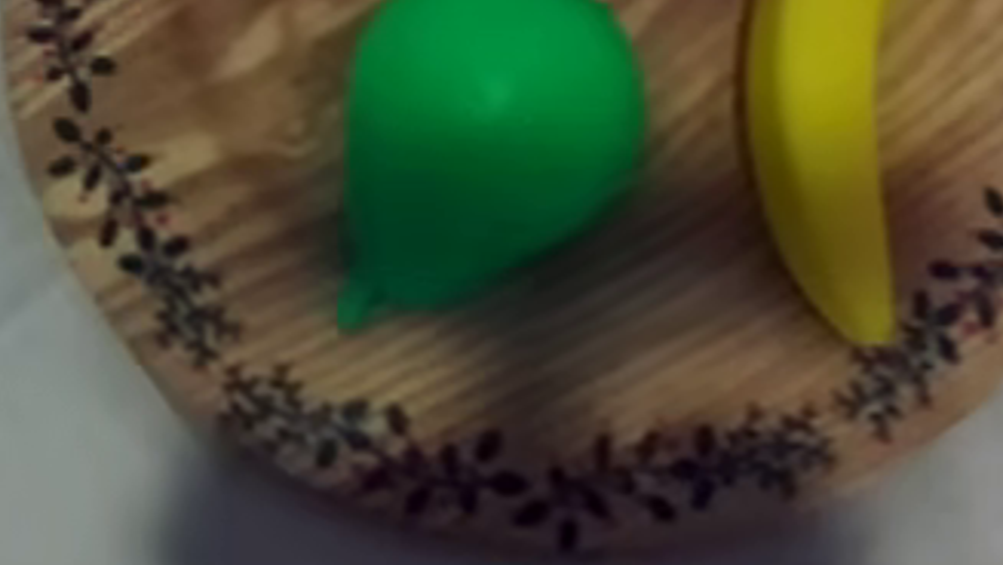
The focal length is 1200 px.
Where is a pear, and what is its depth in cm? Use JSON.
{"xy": [486, 118], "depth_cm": 23.4}
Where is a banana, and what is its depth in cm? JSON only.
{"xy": [863, 56], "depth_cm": 24.4}
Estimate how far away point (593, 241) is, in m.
0.28
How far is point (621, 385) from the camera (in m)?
0.27
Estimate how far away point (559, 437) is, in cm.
27.4
